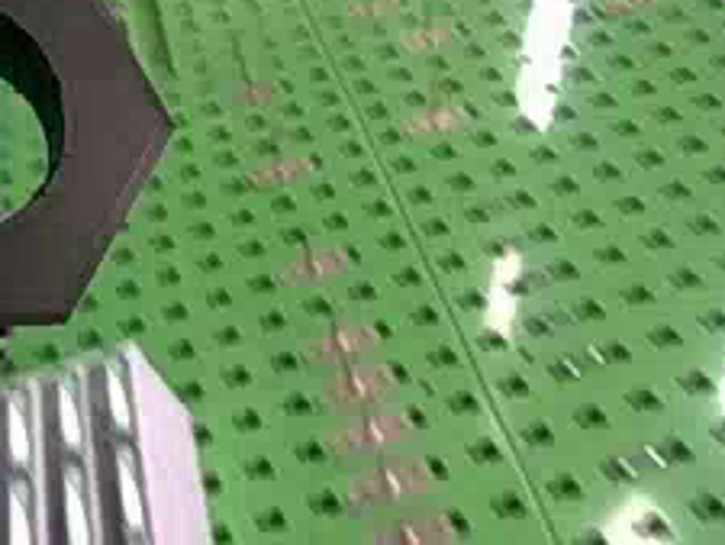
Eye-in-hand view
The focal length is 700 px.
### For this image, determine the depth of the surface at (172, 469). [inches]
Approximately 21.7 inches

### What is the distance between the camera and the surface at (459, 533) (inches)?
Approximately 23.8 inches

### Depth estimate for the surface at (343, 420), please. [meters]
Approximately 0.661 meters

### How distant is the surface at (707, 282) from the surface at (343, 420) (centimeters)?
Approximately 37.6 centimeters

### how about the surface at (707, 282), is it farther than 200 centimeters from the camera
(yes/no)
No

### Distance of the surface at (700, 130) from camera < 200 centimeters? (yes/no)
Yes

